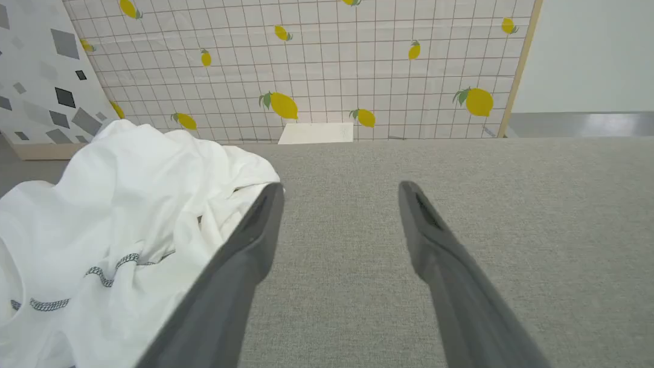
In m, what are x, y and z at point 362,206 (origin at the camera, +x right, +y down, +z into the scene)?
(0.036, 0.023, 0.312)

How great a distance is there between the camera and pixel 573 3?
2.733 feet

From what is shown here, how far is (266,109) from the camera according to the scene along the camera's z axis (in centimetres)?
94.0

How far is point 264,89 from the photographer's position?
89.9 cm

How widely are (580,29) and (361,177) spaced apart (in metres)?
1.035

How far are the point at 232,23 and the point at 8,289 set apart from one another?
76.8 cm

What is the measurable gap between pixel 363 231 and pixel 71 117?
122.4 cm

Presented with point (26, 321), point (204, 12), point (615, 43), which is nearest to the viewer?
point (26, 321)

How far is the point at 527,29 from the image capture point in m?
0.725

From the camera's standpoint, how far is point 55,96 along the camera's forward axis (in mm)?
964

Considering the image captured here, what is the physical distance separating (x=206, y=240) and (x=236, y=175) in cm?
8.5

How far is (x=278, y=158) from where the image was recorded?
1.328ft

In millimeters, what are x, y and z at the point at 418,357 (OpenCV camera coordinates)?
(60, 114, 197)

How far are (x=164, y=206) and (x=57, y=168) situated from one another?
124.6cm

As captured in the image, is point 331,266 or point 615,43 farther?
point 615,43

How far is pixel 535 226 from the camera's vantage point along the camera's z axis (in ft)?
0.893

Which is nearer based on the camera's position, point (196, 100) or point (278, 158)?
point (278, 158)

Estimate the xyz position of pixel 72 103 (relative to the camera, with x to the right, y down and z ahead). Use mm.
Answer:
(-870, -274, 980)

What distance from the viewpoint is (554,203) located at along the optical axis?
0.293 metres

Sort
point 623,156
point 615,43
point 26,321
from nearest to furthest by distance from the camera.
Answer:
point 26,321
point 623,156
point 615,43

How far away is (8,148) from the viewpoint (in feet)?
4.177

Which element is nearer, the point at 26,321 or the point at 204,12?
the point at 26,321

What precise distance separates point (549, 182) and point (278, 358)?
1.063 feet
